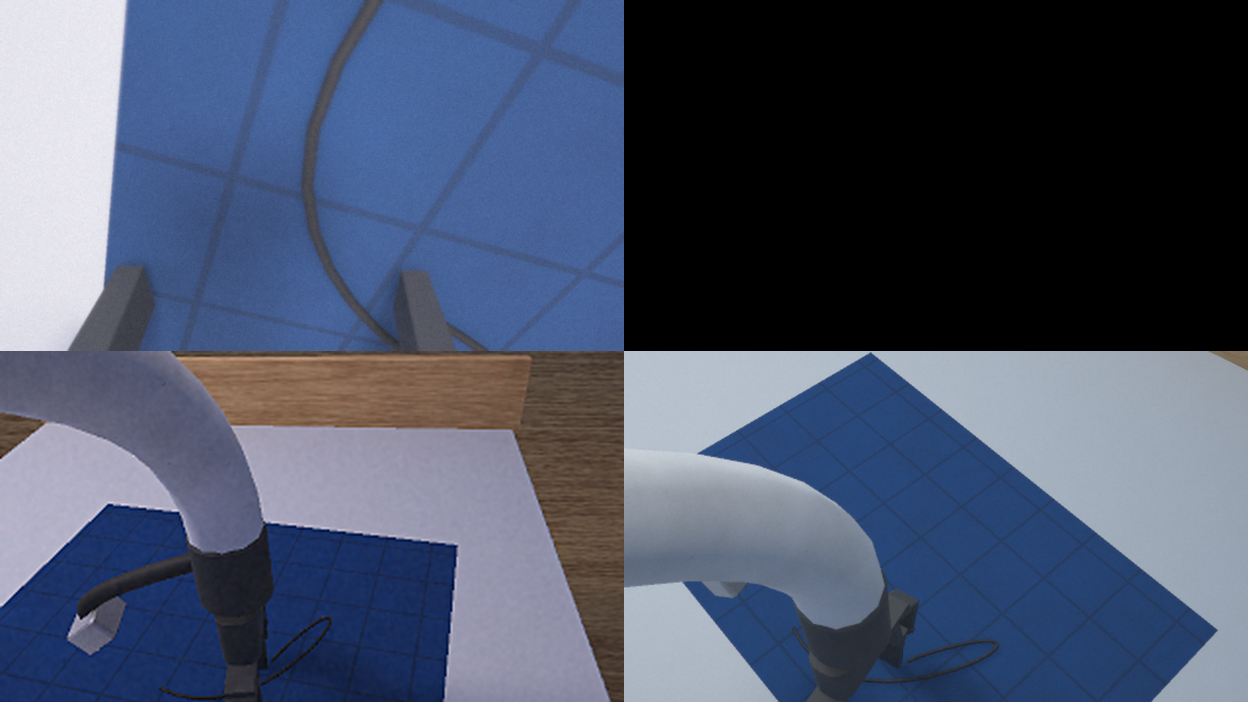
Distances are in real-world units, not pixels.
distance from pixel <270, 336> to pixel <246, 94> is roughly 3.6 inches
The picture puts pixel <480, 3> at a depth of 3.3 inches.
The estimated depth of pixel <123, 176> from the camera is 4.3 inches.
Checking pixel <270, 336> against pixel <592, 269>, the one with less depth is pixel <592, 269>.
Pixel <246, 94> is at a depth of 3.8 inches.
From pixel <24, 331> to pixel <592, 269> it is 7.3 inches.
Measured from the camera, the closer of pixel <24, 331> and pixel <599, 112> is pixel <599, 112>.
The real-world distance between pixel <123, 176> and pixel <480, 3> is approximately 3.6 inches.
